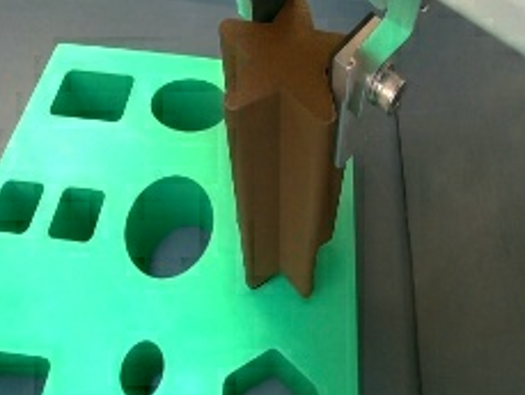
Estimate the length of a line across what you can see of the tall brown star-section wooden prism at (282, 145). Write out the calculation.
Physical size: about 3.5 cm
Opposite edges: (230, 145), (333, 145)
Size in pixels = 333 - 230 = 103 px
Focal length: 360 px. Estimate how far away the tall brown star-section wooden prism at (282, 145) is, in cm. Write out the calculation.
Depth = focal length * physical size / size in pixels = 360 * 3.5 / 103 = 12.2 cm
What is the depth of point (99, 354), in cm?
18.1
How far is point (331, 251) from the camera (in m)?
0.212
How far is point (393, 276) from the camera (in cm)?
26.0
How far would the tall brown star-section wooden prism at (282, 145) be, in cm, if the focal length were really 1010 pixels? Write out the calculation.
Depth = focal length * physical size / size in pixels = 1010 * 3.5 / 103 = 34.3 cm
